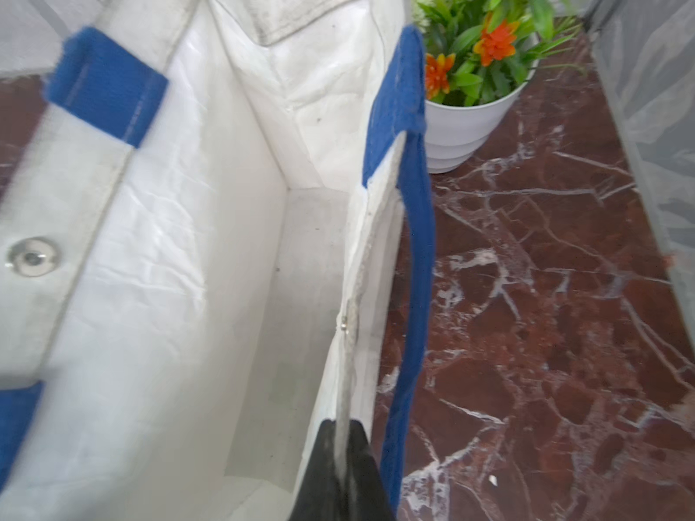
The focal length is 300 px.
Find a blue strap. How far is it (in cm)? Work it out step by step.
Location: (107, 88)
Opposite edges: (87, 121), (126, 50)
Apparent size = sqrt((126 - 87)^2 + (121 - 50)^2) = 81 px
Actual size: about 3.9 cm
Depth = focal length * actual size / apparent size = 300 * 3.9 / 81 = 14.4 cm
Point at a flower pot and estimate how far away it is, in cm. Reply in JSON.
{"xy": [460, 128], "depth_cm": 26.8}
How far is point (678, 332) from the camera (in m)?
0.29
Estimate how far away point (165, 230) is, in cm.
16.9
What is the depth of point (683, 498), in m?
0.25
